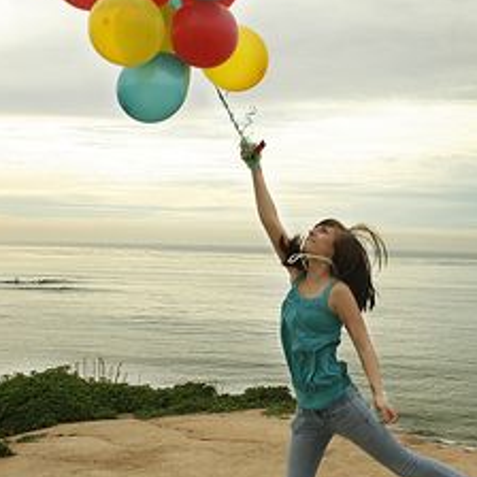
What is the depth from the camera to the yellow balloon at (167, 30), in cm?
596.1
